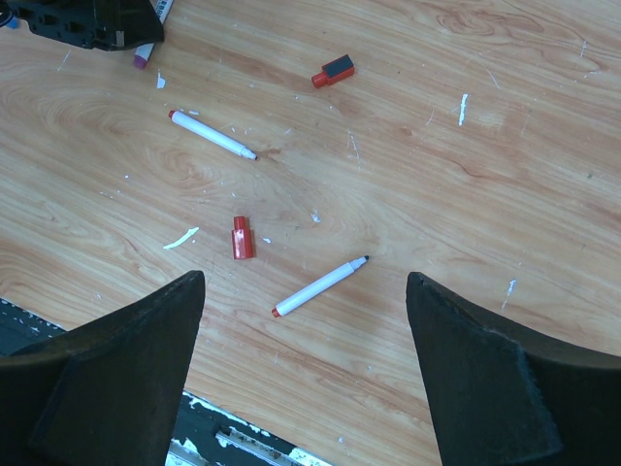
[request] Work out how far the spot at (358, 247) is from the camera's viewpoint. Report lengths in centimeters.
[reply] 29.7 centimeters.
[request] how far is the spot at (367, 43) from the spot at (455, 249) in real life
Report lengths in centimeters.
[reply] 18.2 centimeters.
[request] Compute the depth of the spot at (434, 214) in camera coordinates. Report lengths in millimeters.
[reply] 294 millimeters.
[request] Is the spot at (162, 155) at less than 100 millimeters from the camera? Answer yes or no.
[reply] No.
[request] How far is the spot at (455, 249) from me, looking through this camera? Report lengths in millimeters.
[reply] 290 millimeters.
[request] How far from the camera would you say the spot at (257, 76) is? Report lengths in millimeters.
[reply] 315 millimeters.
